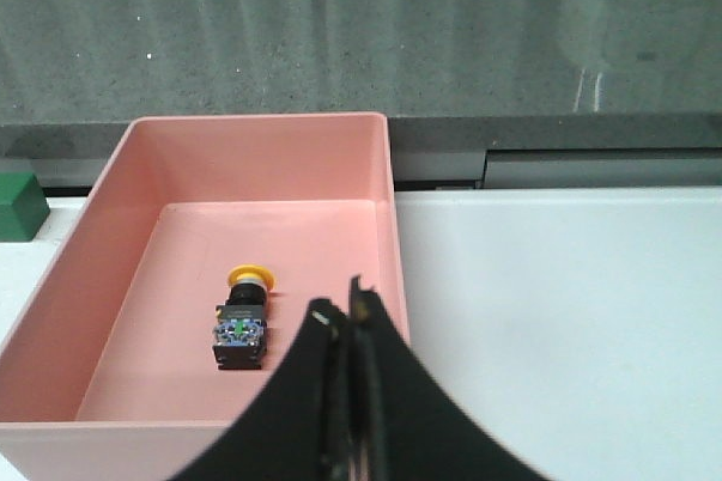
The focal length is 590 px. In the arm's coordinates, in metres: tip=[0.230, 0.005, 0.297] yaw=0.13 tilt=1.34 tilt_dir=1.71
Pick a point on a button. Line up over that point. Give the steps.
Button: pixel (244, 317)
Going straight down, the gripper lands: below the image
Error right in the image: about -0.087 m
Error up in the image: about 0.235 m
Image right, in the arm's axes = (cos(yaw), sin(yaw)) = (cos(0.13), sin(0.13)) = (0.992, 0.130)
Image up, in the arm's axes = (-sin(yaw), cos(yaw)) = (-0.130, 0.992)
Move = error right * image right + error up * image up = -0.087 * (0.992, 0.130) + 0.235 * (-0.130, 0.992) = (-0.117, 0.222) m
New position = tip + move = (0.230, 0.005) + (-0.117, 0.222) = (0.113, 0.227) m
Distance to move = sqrt((-0.117)^2 + 0.222^2) = 0.251 m
Already lined up (within 0.02 m)? 0.251 >= 0.02, so no
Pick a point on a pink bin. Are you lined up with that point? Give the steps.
Pink bin: pixel (113, 170)
Going straight down, the gripper lands: below the image
Error right in the image: about -0.201 m
Error up in the image: about 0.340 m
Image right, in the arm's axes = (cos(yaw), sin(yaw)) = (cos(0.13), sin(0.13)) = (0.992, 0.130)
Image up, in the arm's axes = (-sin(yaw), cos(yaw)) = (-0.130, 0.992)
Move = error right * image right + error up * image up = -0.201 * (0.992, 0.130) + 0.340 * (-0.130, 0.992) = (-0.244, 0.311) m
New position = tip + move = (0.230, 0.005) + (-0.244, 0.311) = (-0.014, 0.316) m
Distance to move = sqrt((-0.244)^2 + 0.311^2) = 0.395 m
Lined up (within 0.02 m)? 0.395 >= 0.02, so no
